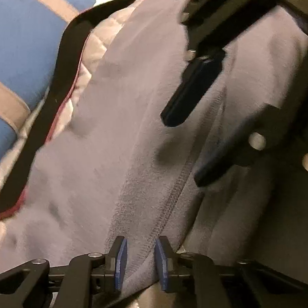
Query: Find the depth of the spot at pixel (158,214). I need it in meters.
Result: 0.146 meters from the camera.
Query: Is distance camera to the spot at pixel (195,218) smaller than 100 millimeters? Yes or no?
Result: No.
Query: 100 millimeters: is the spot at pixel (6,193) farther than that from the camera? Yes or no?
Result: Yes.
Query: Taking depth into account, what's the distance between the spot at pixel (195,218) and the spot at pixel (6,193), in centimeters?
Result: Looks like 22.3 centimeters.
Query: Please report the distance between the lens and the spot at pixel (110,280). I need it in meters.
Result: Looks like 0.087 meters.
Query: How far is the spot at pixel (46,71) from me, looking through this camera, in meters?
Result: Somewhere near 0.365 meters.
